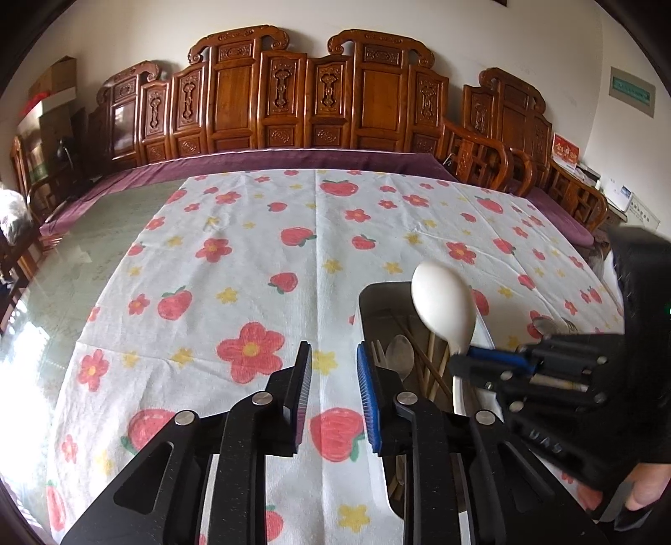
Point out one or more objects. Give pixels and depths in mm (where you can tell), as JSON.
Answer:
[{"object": "tray", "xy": [369, 305], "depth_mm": 251}, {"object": "glass-topped table", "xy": [75, 260]}, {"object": "metal spoon", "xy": [400, 352], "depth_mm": 247}, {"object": "white rice spoon", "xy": [444, 308], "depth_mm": 151}]

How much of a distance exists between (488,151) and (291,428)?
1.035 meters

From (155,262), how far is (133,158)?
127.2 centimetres

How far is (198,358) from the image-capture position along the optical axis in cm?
22.7

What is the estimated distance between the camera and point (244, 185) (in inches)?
19.72

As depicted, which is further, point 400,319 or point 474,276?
point 474,276

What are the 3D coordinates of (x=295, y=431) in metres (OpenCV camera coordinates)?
(-0.012, 0.045, 0.070)

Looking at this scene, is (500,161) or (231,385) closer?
(231,385)

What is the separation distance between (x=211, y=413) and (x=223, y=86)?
1.330m

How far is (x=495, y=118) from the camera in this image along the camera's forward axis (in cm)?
98.2

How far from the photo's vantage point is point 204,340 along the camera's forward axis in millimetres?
243

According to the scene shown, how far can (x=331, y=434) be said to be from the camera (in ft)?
0.624

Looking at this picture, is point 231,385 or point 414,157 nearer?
point 231,385

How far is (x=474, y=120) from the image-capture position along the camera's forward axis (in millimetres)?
1008

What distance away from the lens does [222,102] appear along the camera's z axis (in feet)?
3.011

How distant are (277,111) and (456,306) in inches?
47.74

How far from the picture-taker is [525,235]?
1.501 ft

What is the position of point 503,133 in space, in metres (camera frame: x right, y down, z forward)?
(0.938, -0.845, 1.020)
